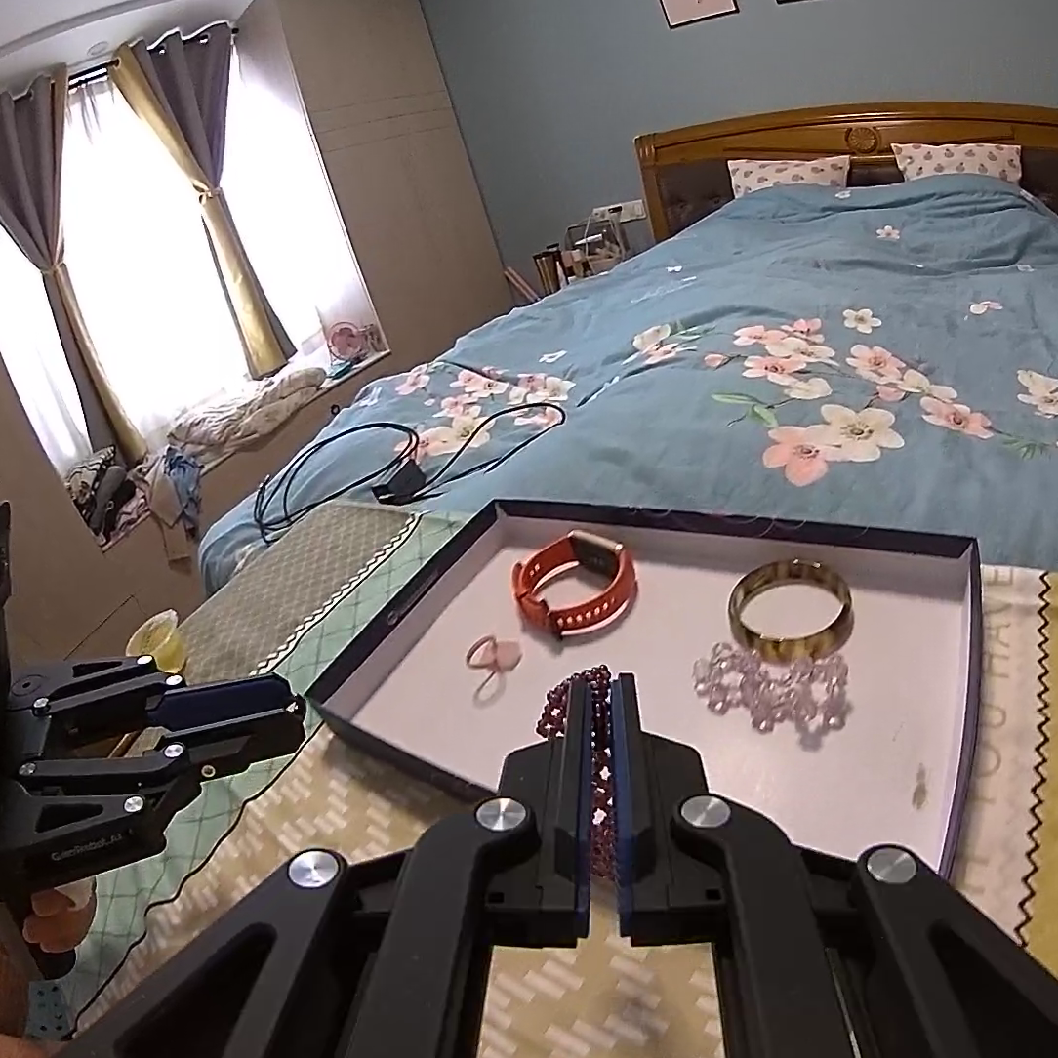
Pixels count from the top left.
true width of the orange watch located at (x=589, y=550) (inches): 3
